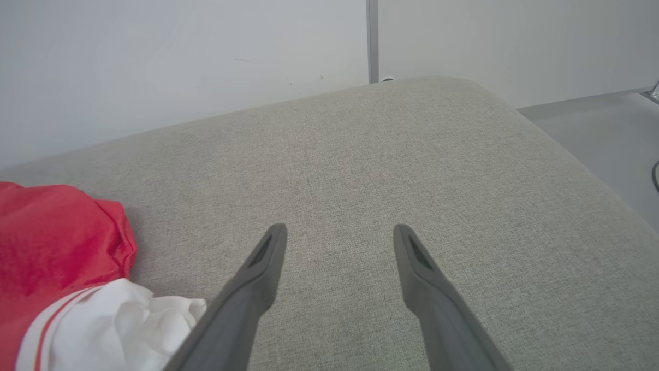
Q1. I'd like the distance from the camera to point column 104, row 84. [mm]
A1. 479 mm.

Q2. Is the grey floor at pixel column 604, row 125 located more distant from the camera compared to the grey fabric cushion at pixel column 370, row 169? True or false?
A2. True.

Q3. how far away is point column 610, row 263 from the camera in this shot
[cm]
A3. 17.6 cm.

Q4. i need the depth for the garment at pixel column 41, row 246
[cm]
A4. 19.9 cm.

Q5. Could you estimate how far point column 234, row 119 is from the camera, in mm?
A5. 368 mm.

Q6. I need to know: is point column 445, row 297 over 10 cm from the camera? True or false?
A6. False.

